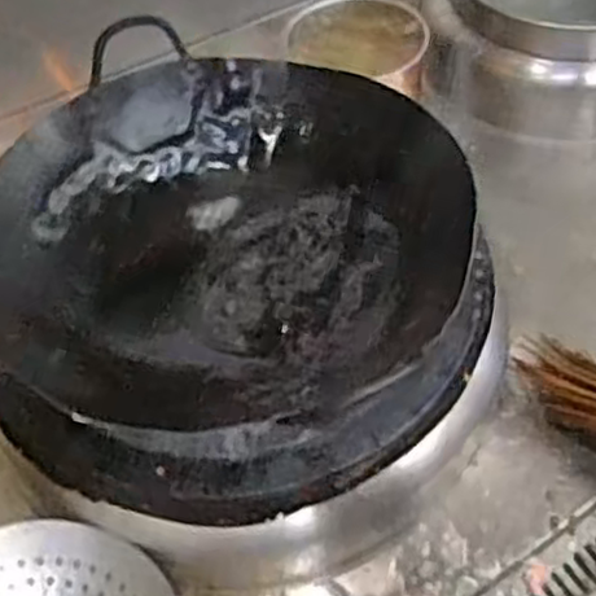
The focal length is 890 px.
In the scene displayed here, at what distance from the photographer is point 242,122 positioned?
897mm

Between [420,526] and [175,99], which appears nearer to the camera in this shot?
[420,526]

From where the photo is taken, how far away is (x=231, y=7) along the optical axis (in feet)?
3.885

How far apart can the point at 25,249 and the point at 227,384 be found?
0.216 metres

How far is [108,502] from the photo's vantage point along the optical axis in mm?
728

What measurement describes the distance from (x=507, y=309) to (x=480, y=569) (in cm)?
24.0

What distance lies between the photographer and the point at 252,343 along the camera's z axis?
77.2 centimetres

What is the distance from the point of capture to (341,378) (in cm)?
72.4

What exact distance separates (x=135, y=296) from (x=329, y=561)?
0.909 feet

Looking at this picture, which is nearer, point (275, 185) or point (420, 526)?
point (420, 526)

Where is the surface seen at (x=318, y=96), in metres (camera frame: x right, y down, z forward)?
(0.020, -0.206, 0.890)

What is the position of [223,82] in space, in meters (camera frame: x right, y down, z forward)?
(-0.076, -0.219, 0.887)

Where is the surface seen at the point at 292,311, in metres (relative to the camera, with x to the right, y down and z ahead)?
(-0.004, 0.009, 0.788)

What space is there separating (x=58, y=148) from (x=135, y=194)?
0.084m

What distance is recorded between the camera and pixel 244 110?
2.942 ft

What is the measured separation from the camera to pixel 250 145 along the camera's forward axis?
2.945 feet

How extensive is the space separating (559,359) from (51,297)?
1.483ft

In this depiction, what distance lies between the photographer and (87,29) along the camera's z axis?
108.1 cm

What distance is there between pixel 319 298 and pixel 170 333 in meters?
0.131

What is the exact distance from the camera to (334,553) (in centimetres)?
76.2
